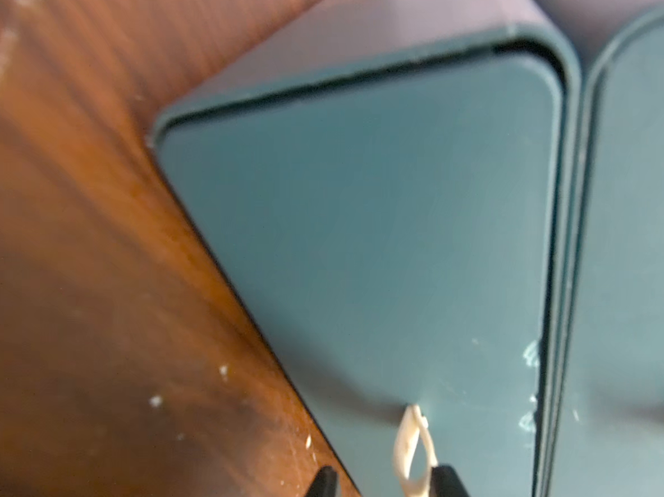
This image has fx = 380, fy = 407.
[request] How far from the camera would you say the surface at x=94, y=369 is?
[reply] 3 inches
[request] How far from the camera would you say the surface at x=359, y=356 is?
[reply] 4 inches
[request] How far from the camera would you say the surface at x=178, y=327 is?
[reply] 3 inches
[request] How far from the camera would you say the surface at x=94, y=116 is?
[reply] 3 inches
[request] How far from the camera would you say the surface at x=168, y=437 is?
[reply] 3 inches
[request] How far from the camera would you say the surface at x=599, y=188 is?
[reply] 2 inches
